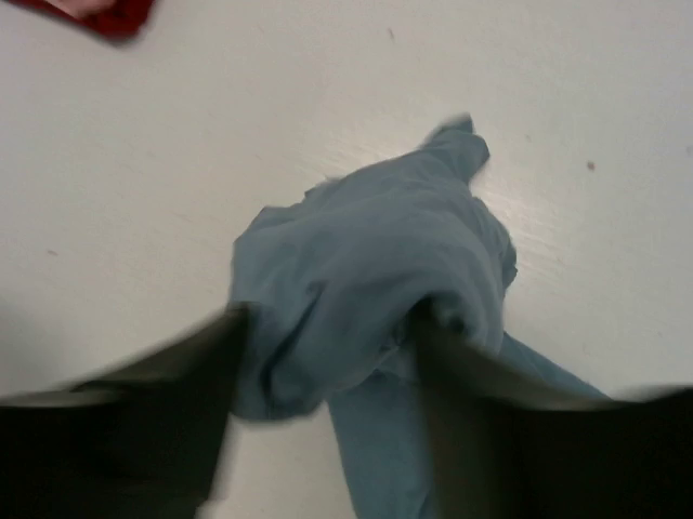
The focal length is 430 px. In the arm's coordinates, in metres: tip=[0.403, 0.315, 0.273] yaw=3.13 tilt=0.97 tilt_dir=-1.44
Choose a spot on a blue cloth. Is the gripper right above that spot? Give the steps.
Blue cloth: at (336, 265)
Spot straight below the gripper: (328, 313)
Offset right in the picture ≈ 0.005 m
Offset up in the picture ≈ 0.016 m
Picture right, in the arm's axes = (cos(yaw), sin(yaw)) = (cos(3.13), sin(3.13)) = (-1.000, 0.012)
Picture up, in the arm's axes = (-sin(yaw), cos(yaw)) = (-0.012, -1.000)
Move = offset right * picture right + offset up * picture up = 0.005 * (-1.000, 0.012) + 0.016 * (-0.012, -1.000) = (-0.005, -0.016) m
Goal = tip + move = (0.403, 0.315) + (-0.005, -0.016) = (0.398, 0.299) m
Length of the move = sqrt((-0.005)^2 + (-0.016)^2) = 0.017 m
Lined up (within 0.02 m)? 0.017 < 0.02, so yes
